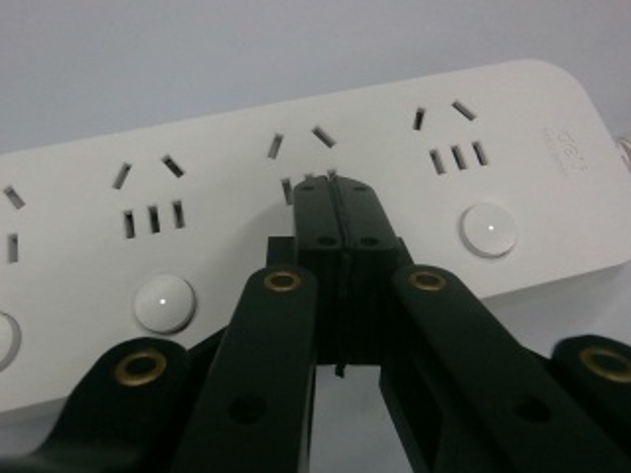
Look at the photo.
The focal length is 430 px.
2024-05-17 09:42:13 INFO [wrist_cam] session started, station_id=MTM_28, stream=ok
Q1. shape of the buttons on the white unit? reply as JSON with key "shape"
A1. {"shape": "round"}

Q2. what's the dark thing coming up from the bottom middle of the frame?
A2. It's a black gripper with its jaws closed together.

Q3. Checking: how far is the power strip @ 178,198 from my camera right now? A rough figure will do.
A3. 4 in.

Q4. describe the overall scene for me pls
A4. A white power strip with several sockets and round buttons lies on a plain pale surface. A black gripper with brass-coloured rings at its joints reaches in from the bottom and covers part of the strip.

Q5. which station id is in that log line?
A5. MTM_28

